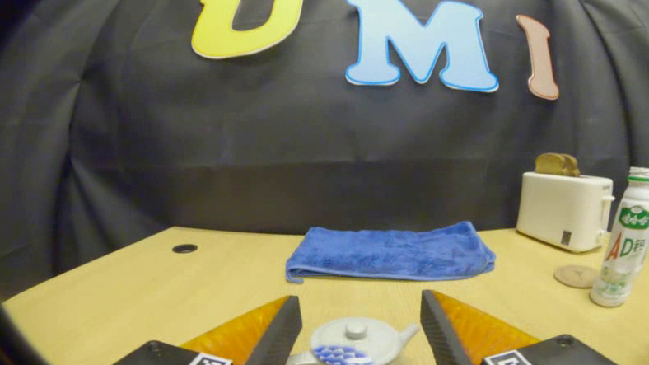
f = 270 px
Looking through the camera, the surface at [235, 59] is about 579mm away.
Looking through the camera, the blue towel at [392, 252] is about 421mm away.
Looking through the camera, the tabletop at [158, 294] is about 311mm away.
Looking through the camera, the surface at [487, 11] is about 496mm away.
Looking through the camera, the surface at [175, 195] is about 644mm away.
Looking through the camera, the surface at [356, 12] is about 541mm away.
